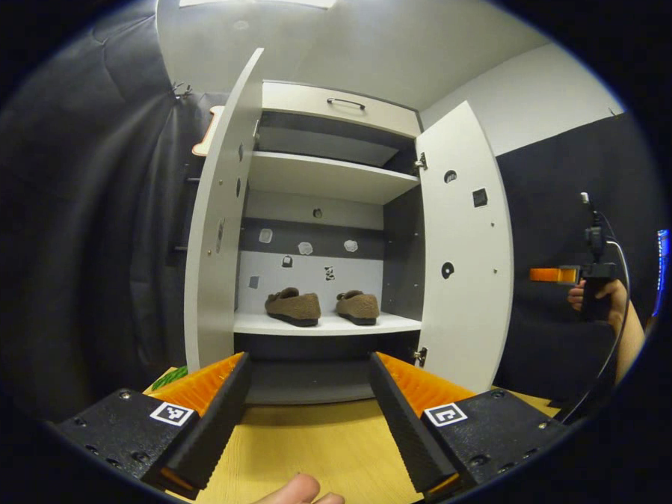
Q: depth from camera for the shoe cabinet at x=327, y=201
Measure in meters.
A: 0.776 meters.
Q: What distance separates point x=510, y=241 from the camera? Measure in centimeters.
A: 31.8 centimeters.
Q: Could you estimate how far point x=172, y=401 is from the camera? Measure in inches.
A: 2.6 inches.
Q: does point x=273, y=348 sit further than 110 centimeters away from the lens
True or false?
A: False.
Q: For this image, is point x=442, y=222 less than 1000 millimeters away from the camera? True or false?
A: True.
